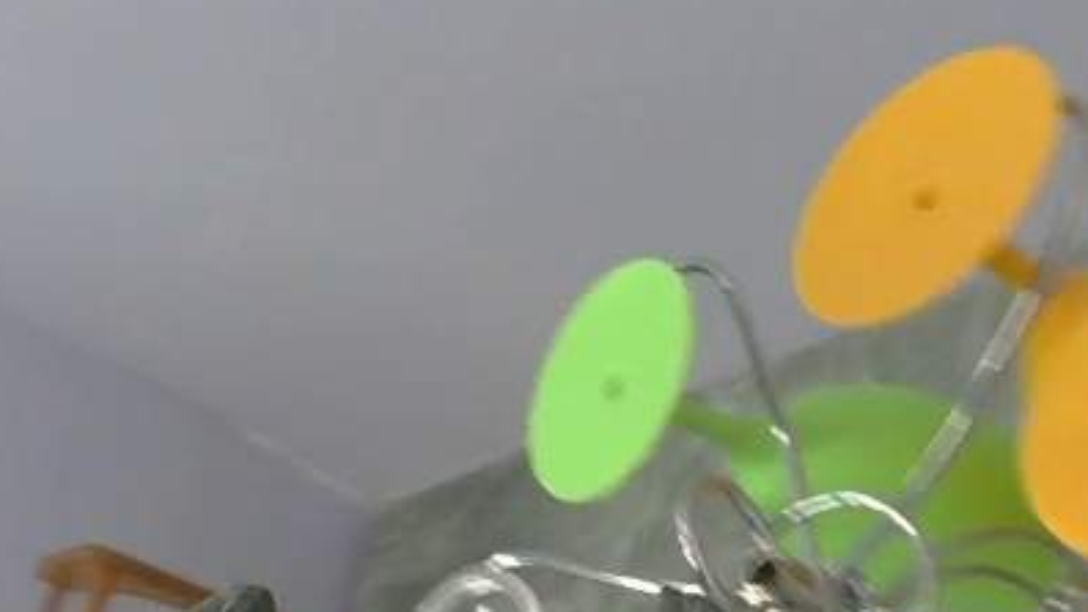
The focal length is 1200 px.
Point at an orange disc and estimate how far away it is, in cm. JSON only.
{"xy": [938, 174], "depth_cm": 28.2}
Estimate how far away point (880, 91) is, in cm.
59.7
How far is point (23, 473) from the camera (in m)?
0.95
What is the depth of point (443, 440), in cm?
102.1
